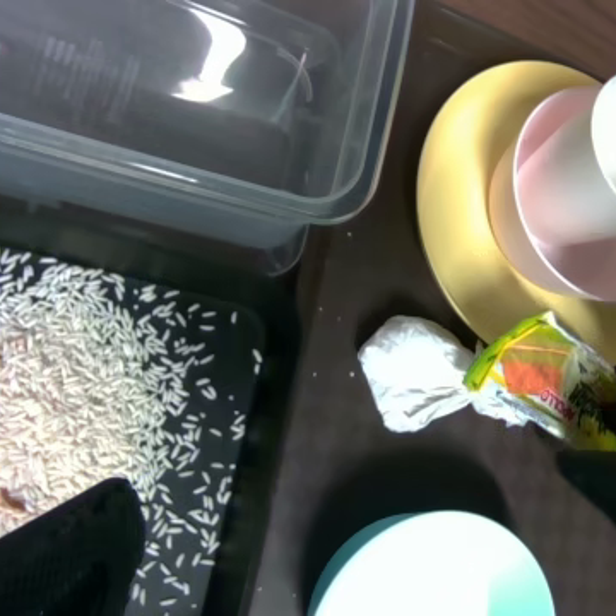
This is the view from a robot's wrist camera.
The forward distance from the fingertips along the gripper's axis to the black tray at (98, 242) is 6 in.
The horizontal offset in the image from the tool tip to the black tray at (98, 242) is 5 in to the left.
